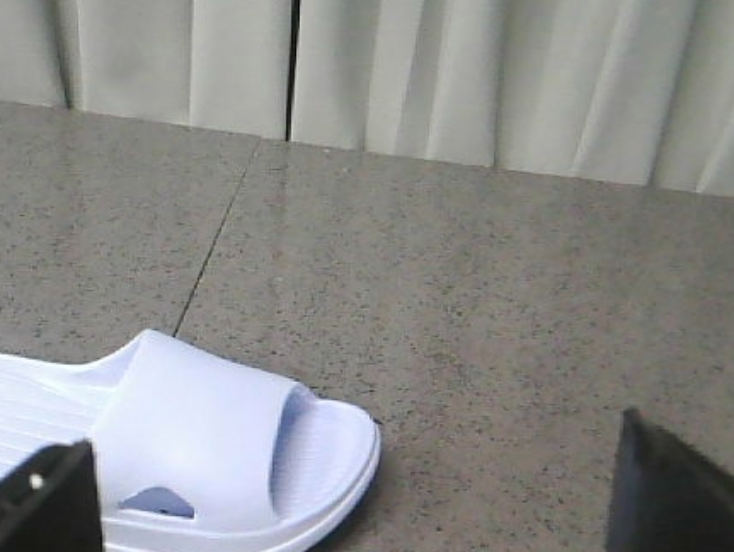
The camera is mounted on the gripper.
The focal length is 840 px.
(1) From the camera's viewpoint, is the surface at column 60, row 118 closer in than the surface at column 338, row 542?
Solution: No.
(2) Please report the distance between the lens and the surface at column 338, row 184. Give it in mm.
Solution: 695 millimetres.
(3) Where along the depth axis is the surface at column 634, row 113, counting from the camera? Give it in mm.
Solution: 724 millimetres.
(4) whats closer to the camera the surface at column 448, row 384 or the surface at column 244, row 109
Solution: The surface at column 448, row 384.
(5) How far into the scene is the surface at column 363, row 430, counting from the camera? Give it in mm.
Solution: 399 millimetres.
